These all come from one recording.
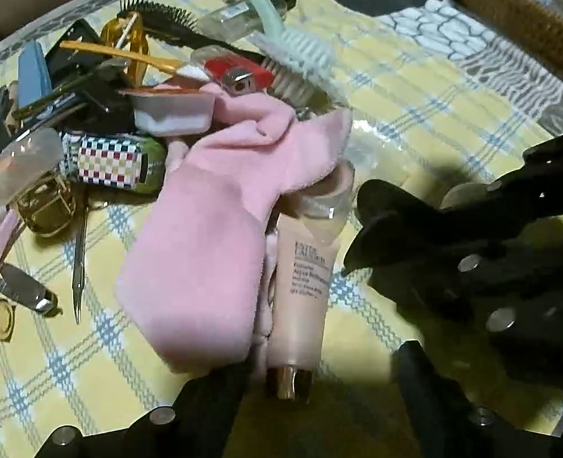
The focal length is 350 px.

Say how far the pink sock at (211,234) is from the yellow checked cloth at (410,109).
Approximately 158 mm

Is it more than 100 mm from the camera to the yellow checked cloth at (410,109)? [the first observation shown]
Yes

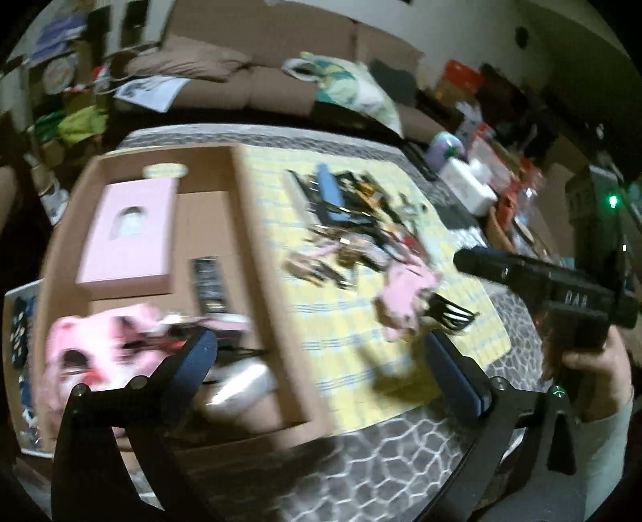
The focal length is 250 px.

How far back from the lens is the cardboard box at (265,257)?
Approximately 210 mm

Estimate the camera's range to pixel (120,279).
Approximately 198 mm

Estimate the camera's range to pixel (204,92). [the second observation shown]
Approximately 748 mm

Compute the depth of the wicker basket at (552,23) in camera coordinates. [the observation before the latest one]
Approximately 213 mm

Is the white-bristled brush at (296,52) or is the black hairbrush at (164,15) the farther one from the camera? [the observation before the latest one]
The black hairbrush

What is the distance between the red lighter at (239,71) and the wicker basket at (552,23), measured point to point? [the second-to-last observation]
Approximately 299 mm

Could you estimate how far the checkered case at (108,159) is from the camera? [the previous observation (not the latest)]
Approximately 144 mm

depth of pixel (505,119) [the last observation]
Approximately 1781 mm

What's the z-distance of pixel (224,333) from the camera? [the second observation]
Approximately 196 mm

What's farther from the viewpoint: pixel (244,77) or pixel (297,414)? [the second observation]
Pixel (244,77)

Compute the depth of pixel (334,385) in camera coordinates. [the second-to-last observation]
Approximately 117 mm

